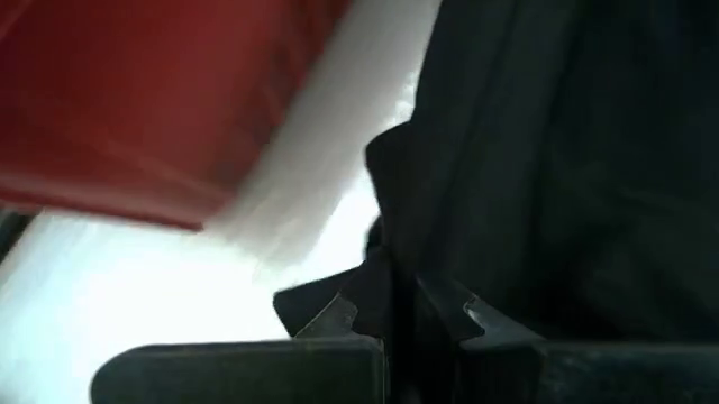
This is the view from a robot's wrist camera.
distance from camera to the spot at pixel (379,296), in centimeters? I'd say 7.4 cm.
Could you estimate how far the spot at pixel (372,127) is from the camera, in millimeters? Somewhere near 264 mm.
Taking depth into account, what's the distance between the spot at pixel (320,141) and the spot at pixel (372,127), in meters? Best guess: 0.039 m.
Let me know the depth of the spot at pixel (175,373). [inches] 1.4 in.
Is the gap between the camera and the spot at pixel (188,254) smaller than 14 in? yes
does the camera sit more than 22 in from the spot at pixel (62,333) no
